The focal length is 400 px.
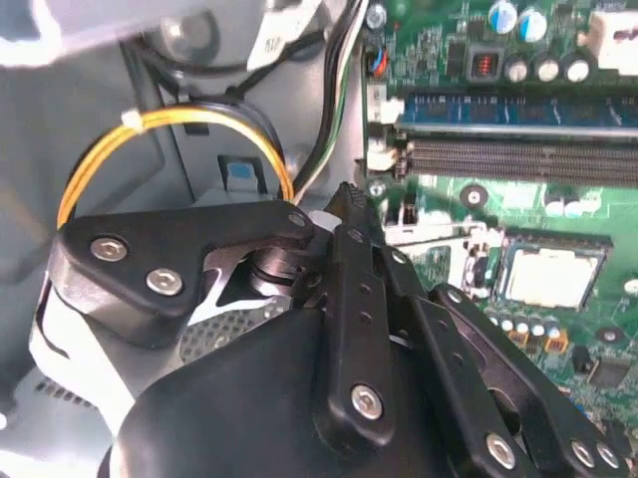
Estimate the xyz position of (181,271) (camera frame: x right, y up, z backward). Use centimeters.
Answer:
(-2.7, -0.7, -7.7)

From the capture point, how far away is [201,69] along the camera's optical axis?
0.184 m

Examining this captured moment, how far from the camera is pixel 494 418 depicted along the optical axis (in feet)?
0.240

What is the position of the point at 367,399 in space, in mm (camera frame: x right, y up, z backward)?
(8, -27, -65)

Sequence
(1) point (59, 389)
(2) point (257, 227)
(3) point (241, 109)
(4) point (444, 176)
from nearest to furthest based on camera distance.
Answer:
(2) point (257, 227) < (1) point (59, 389) < (4) point (444, 176) < (3) point (241, 109)

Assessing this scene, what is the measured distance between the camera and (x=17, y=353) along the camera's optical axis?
0.150 metres

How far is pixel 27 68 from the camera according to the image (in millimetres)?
138

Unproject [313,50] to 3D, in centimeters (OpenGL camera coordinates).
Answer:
(-0.2, 7.9, -16.7)

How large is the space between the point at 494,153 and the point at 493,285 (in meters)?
0.074

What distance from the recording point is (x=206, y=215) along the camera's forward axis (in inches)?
3.83

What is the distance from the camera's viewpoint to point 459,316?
11.3 cm

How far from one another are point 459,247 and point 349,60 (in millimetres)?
98

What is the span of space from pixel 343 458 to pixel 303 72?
157 mm

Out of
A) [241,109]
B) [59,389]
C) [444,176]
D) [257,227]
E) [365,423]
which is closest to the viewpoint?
[365,423]

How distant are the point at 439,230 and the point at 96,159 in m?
0.142

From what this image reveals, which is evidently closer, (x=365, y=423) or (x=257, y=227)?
(x=365, y=423)

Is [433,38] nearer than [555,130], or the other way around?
[555,130]

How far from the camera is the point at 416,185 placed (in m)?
0.180

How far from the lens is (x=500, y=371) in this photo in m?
0.101

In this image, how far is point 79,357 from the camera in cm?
7.1

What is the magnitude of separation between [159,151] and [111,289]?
161 mm

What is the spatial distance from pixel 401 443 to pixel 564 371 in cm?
20.4

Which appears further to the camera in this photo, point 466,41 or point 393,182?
point 393,182
